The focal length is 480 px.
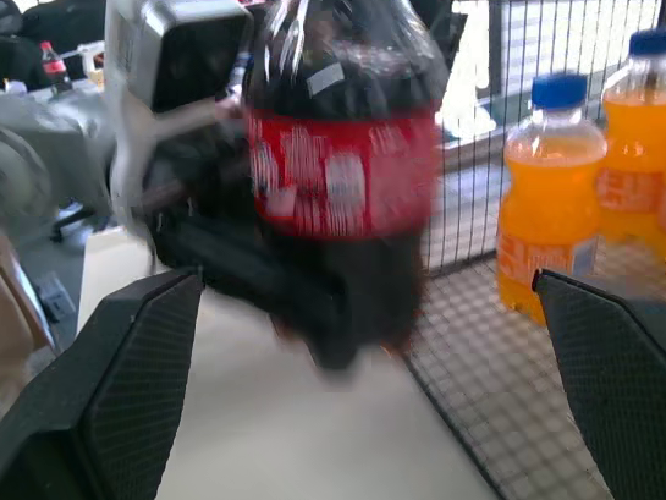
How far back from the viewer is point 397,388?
0.997 feet

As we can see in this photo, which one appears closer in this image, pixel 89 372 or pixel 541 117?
pixel 89 372

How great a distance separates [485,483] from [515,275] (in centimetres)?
13.6

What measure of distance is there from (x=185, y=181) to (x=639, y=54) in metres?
0.33

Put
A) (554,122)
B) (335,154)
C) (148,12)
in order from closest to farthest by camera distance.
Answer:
(335,154)
(148,12)
(554,122)

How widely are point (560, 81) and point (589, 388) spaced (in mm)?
236

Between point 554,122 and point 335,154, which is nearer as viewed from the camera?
point 335,154

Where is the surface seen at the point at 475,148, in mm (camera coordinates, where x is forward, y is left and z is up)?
(482, -142, 101)

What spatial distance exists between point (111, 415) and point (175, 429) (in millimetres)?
24

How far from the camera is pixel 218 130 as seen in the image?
19.0 centimetres

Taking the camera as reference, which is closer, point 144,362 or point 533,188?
point 144,362

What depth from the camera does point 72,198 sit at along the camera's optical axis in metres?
0.24

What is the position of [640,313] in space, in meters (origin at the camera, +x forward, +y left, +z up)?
(0.073, -0.047, -0.010)

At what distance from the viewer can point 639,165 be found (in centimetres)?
35.1

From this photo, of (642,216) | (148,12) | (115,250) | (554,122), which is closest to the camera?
(148,12)

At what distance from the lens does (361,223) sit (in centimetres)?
13.5

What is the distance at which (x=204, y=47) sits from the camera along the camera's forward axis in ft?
0.55

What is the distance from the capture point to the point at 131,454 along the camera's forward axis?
0.07 meters

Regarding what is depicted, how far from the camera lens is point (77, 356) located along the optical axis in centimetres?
6.4

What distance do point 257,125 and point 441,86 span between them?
52mm

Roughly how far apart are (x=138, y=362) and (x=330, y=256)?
0.08 metres

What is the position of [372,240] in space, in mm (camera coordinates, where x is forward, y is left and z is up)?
(137, -11, 3)

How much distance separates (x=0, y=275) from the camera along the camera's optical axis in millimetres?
1096
